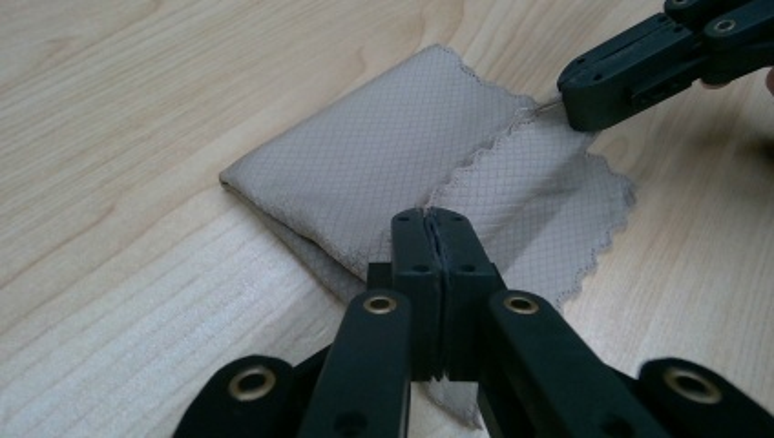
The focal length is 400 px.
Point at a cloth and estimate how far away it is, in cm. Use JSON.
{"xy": [431, 141], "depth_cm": 16.9}
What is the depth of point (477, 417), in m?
0.107
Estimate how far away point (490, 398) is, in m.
0.072
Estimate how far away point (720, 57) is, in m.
0.124
